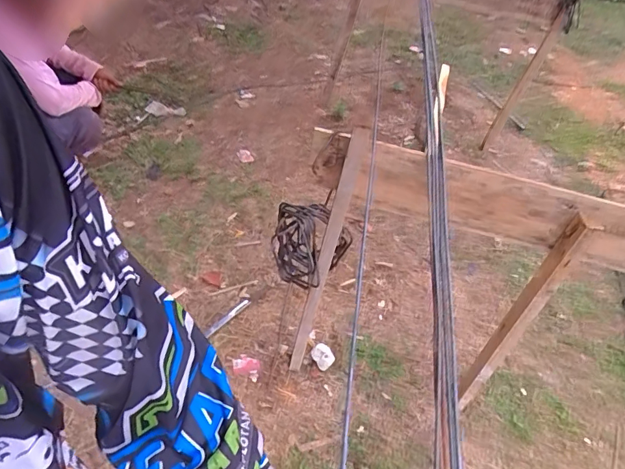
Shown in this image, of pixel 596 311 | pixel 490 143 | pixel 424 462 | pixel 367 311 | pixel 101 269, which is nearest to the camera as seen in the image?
pixel 101 269

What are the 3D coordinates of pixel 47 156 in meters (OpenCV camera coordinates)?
(-0.139, -0.041, 0.235)

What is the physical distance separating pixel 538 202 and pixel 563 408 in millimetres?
907

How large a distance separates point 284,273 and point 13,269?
982 mm

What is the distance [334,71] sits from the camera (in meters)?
2.531

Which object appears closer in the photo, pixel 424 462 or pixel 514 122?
pixel 424 462

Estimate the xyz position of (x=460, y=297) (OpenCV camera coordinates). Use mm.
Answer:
(588, 251, 1776)

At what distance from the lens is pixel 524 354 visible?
1636 millimetres

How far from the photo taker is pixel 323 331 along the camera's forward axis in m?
1.593

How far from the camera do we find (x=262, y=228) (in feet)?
6.063

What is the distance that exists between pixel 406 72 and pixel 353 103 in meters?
0.458

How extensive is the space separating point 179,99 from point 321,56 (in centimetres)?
90.6

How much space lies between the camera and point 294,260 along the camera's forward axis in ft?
4.121

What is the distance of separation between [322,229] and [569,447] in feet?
3.557

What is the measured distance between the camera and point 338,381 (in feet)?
4.754

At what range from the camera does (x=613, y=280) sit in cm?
191.2

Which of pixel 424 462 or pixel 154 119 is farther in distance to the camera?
pixel 154 119

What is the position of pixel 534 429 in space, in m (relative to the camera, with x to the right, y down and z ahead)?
(0.719, 0.631, 1.445)

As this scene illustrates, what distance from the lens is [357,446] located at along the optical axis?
1321 mm

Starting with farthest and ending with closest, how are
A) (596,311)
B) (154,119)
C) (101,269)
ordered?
(154,119), (596,311), (101,269)

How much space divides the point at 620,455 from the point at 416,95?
6.044ft

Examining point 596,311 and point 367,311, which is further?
point 596,311

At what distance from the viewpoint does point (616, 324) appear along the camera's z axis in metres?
1.780
